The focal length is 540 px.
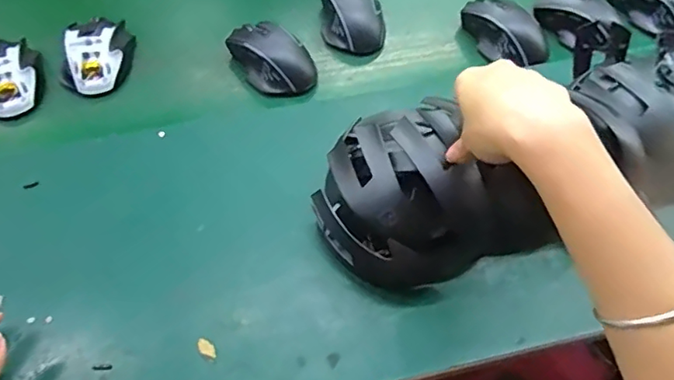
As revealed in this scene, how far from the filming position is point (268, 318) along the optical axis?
43.9 cm

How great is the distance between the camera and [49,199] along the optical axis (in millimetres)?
504

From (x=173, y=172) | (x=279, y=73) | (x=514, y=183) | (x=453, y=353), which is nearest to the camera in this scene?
(x=453, y=353)

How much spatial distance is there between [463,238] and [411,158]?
0.081 m

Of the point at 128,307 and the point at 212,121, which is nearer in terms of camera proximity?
the point at 128,307

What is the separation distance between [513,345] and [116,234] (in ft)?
1.165

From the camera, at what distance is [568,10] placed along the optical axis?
0.638m

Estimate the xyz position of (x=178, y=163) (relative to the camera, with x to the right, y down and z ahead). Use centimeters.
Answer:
(-15.8, -2.6, 53.8)

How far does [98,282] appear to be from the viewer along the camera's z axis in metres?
0.458

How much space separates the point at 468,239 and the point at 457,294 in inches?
1.85

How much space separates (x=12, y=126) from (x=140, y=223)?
197mm

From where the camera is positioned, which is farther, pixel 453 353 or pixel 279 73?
pixel 279 73

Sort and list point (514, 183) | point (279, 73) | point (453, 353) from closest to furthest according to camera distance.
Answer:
point (453, 353)
point (514, 183)
point (279, 73)

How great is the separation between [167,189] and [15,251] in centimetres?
14.2

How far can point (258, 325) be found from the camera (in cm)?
43.6

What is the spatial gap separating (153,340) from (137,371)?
0.026 meters

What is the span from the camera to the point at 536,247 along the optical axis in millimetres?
482

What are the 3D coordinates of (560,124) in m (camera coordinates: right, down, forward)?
(0.126, -0.037, 0.312)

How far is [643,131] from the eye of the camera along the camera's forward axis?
0.489 m

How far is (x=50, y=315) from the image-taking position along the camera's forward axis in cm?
43.3

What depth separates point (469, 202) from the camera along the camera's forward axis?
1.484 ft

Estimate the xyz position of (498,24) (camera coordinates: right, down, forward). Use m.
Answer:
(0.186, -0.190, 0.631)

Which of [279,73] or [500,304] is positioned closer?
[500,304]
